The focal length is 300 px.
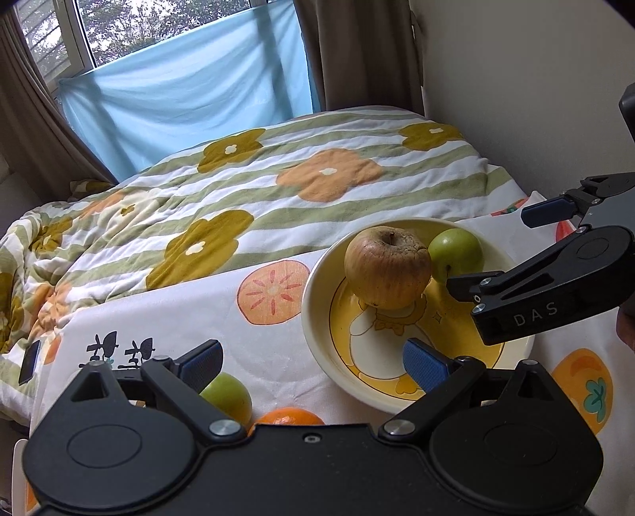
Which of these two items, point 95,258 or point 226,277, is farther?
point 95,258

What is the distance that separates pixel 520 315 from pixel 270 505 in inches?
4.64

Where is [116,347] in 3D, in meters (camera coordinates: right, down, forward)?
(-0.235, 0.086, 0.292)

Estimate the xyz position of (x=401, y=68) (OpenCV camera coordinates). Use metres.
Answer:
(0.423, -0.988, 1.108)

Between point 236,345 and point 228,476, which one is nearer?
point 228,476

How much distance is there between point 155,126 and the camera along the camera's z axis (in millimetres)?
1247

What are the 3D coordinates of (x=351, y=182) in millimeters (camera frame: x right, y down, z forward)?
(105, -247, 753)

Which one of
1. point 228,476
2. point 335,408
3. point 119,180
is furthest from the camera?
point 119,180

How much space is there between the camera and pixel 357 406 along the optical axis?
21.3 centimetres

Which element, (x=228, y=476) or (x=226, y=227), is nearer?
(x=228, y=476)

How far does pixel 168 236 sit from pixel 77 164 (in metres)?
1.107

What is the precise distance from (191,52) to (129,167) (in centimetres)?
72.0

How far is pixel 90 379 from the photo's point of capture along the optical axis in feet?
0.246

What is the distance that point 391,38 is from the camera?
0.998 meters

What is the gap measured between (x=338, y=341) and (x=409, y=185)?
582 mm

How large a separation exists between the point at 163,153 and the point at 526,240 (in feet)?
5.343

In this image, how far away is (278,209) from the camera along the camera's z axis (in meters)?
0.711

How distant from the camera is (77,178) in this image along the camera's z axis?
4.072 ft

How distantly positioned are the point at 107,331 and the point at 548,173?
1103mm

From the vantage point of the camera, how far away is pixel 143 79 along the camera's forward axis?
1.049m

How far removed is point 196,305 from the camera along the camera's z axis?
1.029 ft

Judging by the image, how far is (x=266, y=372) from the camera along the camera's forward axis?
9.73 inches

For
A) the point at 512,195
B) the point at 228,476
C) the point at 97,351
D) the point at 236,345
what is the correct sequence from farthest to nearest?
the point at 512,195
the point at 97,351
the point at 236,345
the point at 228,476
